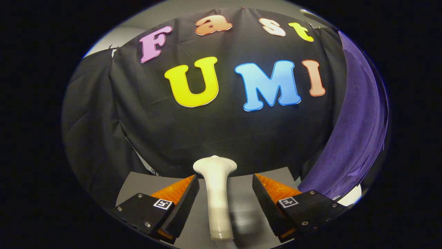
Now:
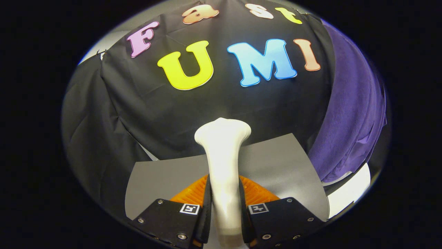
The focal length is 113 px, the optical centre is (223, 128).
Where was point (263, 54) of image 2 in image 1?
[270, 77]
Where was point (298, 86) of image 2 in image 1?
[300, 112]
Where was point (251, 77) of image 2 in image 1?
[255, 102]
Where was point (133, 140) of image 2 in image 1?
[130, 146]
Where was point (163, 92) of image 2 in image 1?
[167, 106]
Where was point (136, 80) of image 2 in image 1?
[142, 88]
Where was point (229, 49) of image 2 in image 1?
[237, 69]
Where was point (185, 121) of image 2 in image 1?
[183, 138]
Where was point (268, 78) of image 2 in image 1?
[271, 103]
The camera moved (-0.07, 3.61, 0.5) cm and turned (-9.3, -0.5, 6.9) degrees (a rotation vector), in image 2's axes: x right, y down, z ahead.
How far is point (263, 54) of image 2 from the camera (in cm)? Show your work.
In image 1: (270, 77)
Lens distortion: too large to triangulate
Depth ~ 45.6 cm
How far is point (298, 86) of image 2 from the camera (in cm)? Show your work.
In image 1: (300, 112)
Lens distortion: too large to triangulate
Depth ~ 53.3 cm
